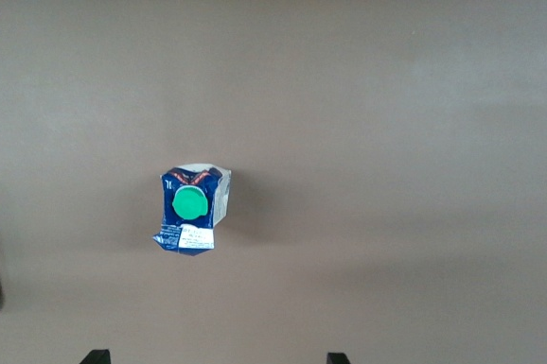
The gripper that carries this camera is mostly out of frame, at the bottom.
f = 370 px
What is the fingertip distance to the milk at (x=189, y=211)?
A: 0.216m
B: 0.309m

A

